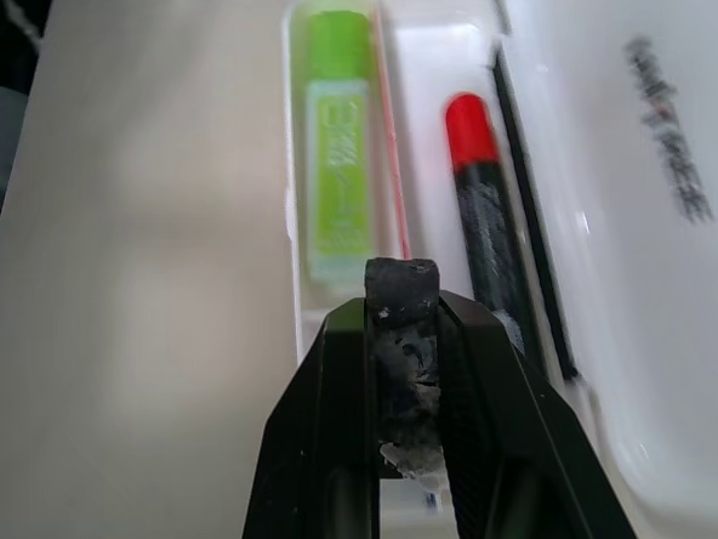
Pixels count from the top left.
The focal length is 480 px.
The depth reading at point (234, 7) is 0.22 m.
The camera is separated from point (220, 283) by 0.18 m.
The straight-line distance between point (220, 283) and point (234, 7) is 0.14 m.
